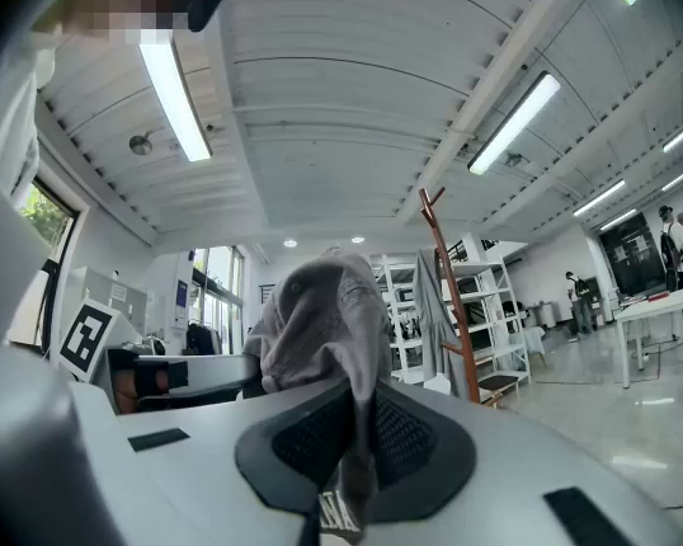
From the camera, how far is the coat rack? roughly 0.62 m
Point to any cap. (x=328, y=320)
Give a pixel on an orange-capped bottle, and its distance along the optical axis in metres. I can't see the orange-capped bottle here.
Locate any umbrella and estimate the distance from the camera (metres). This photo doesn't show any umbrella.
